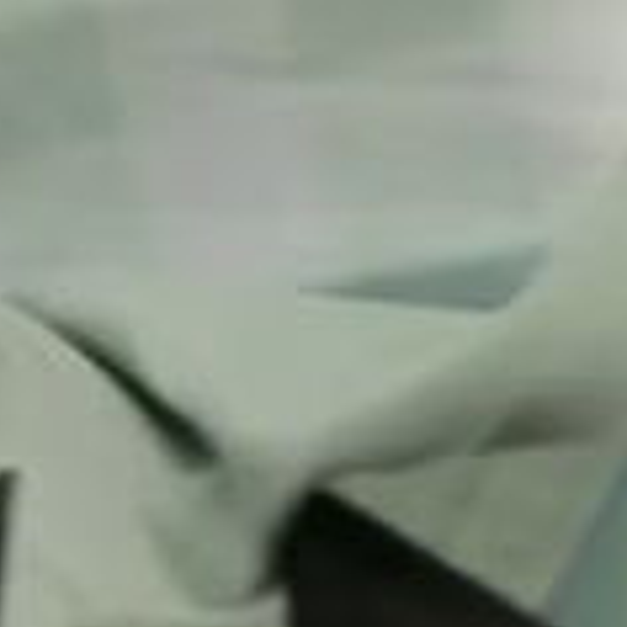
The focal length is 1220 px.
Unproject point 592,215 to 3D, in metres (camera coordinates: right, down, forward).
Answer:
(0.050, -0.018, 0.233)

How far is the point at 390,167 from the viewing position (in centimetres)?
24.3

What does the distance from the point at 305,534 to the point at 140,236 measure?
100 millimetres

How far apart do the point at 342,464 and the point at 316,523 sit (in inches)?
2.92

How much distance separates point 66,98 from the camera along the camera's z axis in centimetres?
25.7

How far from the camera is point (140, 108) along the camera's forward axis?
25.3 centimetres

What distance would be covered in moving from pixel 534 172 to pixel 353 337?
0.152ft

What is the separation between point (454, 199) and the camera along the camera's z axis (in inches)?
9.47

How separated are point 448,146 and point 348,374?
4.8cm

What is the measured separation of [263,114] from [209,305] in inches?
1.61

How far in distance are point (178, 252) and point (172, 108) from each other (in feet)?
0.099

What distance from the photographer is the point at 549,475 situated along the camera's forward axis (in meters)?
0.239

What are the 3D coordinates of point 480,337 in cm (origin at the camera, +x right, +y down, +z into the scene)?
(3.1, 0.4, 23.8)

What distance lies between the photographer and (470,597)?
15.0cm

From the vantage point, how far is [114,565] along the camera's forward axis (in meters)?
0.262

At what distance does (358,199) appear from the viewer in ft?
0.805

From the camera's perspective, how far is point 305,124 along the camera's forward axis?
246 millimetres

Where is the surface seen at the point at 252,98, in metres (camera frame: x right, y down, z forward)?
(-0.012, -0.044, 0.247)
